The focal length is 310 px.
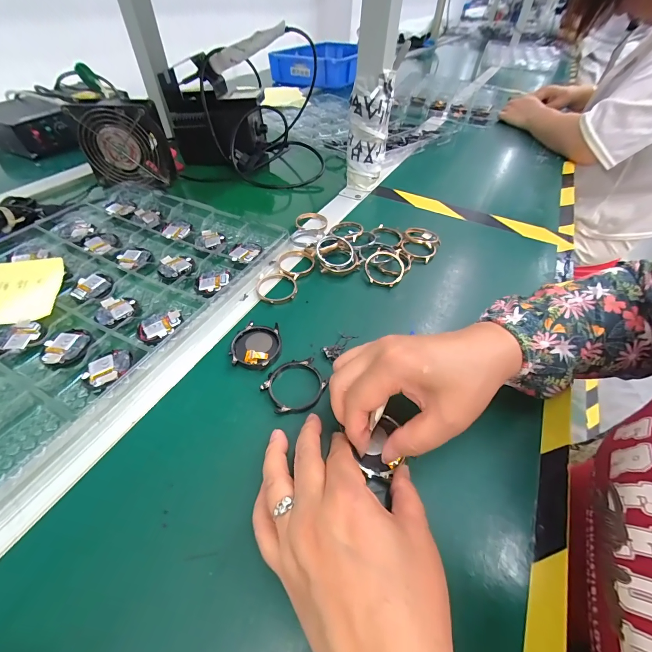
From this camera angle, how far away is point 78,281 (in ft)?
1.165

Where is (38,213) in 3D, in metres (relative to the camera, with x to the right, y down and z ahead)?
(-0.415, -0.163, 0.447)

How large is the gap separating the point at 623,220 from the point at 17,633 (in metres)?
1.200

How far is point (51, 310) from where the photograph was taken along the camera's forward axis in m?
0.318

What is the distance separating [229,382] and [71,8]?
1169 mm

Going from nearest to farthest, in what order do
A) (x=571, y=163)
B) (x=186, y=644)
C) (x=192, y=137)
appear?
(x=186, y=644) < (x=192, y=137) < (x=571, y=163)

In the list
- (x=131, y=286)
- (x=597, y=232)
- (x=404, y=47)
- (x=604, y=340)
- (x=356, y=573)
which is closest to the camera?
(x=356, y=573)

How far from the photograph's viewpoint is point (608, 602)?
0.172m

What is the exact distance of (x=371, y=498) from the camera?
0.168 m

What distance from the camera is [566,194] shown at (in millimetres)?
585

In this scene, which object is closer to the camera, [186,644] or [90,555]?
[186,644]

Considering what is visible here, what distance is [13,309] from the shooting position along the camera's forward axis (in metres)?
0.317

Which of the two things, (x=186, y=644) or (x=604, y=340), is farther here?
(x=604, y=340)

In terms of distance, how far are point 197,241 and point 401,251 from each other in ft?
0.883

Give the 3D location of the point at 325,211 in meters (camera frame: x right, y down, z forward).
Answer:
(-0.002, -0.191, 0.515)

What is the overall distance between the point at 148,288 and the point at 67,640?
11.34 inches

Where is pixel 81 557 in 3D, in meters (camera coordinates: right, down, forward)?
(-0.148, 0.140, 0.195)

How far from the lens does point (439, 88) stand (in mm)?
1191

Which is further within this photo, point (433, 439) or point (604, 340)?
point (604, 340)

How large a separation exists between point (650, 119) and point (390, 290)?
0.678 m

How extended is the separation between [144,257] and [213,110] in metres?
0.325

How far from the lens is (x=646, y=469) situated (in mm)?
187

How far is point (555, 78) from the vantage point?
156.9cm
